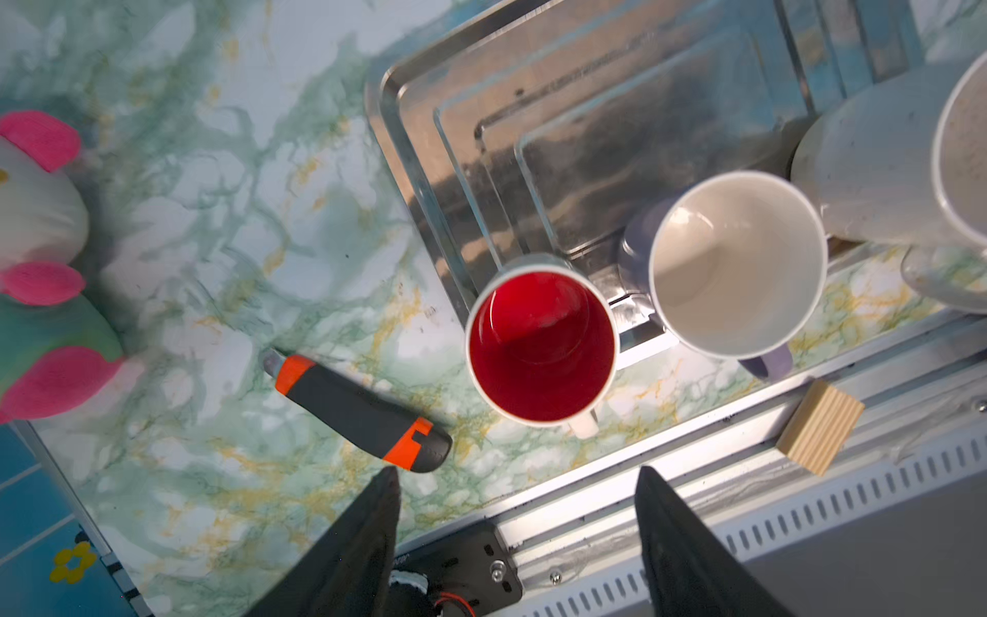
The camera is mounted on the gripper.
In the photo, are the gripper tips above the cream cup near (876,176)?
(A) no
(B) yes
(A) no
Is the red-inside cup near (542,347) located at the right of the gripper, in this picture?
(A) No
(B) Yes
(B) Yes
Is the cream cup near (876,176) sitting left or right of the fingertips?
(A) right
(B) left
(A) right
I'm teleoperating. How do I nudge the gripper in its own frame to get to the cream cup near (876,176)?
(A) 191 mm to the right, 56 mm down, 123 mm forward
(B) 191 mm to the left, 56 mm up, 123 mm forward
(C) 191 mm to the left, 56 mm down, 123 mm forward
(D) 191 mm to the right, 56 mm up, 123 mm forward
(D) 191 mm to the right, 56 mm up, 123 mm forward
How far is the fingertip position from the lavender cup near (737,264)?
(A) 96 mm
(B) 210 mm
(B) 210 mm
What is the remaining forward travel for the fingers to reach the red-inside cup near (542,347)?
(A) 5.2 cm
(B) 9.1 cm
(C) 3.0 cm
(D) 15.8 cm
(D) 15.8 cm
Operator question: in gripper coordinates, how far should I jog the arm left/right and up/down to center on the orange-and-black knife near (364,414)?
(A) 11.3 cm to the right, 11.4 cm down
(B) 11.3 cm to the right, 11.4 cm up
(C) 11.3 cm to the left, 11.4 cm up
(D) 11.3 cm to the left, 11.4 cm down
(D) 11.3 cm to the left, 11.4 cm down
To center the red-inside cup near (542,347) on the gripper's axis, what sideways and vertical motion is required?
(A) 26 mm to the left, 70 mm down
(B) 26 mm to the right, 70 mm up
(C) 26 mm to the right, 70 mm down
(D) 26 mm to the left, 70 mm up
(C) 26 mm to the right, 70 mm down
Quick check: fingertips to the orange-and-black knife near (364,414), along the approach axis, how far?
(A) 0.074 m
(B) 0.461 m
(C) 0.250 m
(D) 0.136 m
(D) 0.136 m
